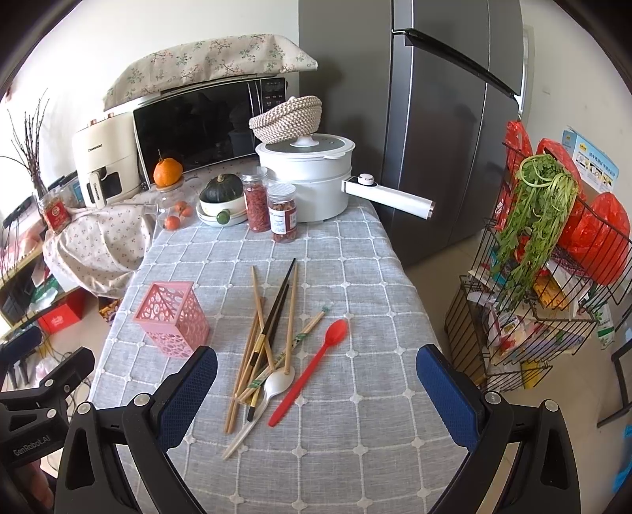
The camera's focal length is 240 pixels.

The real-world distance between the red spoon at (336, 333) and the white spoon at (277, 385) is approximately 11.8 cm.
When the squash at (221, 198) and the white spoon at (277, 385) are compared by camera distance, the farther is the squash.
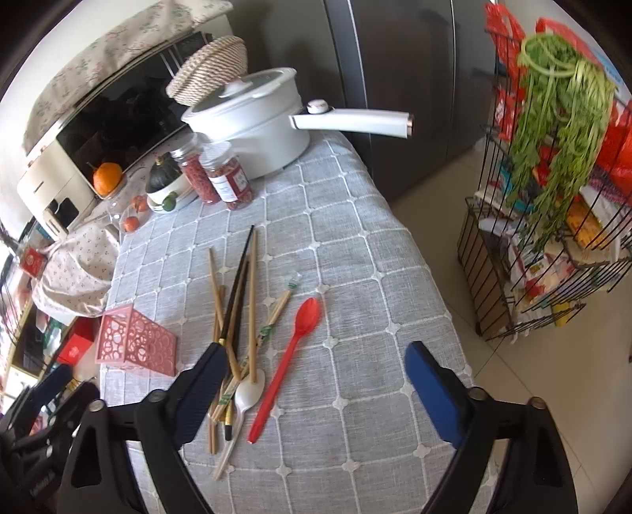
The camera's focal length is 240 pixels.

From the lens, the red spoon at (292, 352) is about 26.4 cm away.
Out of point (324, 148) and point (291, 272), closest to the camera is point (291, 272).
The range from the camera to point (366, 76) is 35.4 cm.
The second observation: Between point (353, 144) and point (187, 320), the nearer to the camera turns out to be point (187, 320).
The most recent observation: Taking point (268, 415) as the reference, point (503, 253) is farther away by 11.2 cm.
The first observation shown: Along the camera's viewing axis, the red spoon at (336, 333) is 35.2 cm out.
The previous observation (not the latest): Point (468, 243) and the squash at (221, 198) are 111.0 cm apart.
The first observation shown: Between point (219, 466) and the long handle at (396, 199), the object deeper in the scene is the long handle at (396, 199).
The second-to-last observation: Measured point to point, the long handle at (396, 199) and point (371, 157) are 24.3 cm apart.
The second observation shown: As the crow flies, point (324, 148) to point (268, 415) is 47.1 cm.
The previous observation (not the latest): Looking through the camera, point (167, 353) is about 31.0 cm away.
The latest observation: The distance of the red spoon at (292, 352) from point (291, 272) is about 10.8 cm.
